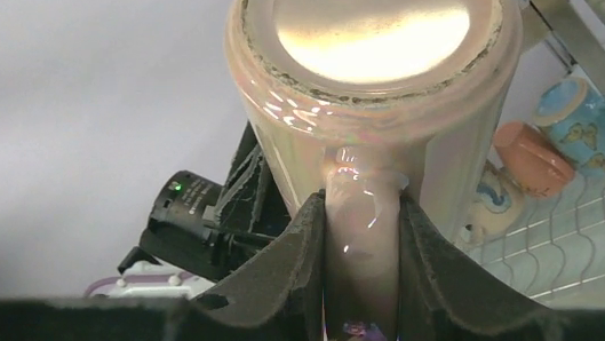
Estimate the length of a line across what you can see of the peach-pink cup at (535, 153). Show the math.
Physical span ≈ 7.0 cm
Edge pixels: (512, 176), (548, 142)
Span in pixels = √((548 - 512)² + (176 - 142)²) = 50 px
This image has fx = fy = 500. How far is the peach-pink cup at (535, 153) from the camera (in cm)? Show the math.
Depth = focal length × physical span / span in pixels = 500 × 7.0 / 50 = 70.0 cm
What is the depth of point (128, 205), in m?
0.788
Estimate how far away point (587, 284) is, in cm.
54.7
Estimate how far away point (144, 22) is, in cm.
76.9
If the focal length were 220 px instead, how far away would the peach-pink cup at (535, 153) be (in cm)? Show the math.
Depth = focal length × physical span / span in pixels = 220 × 7.0 / 50 = 30.8 cm
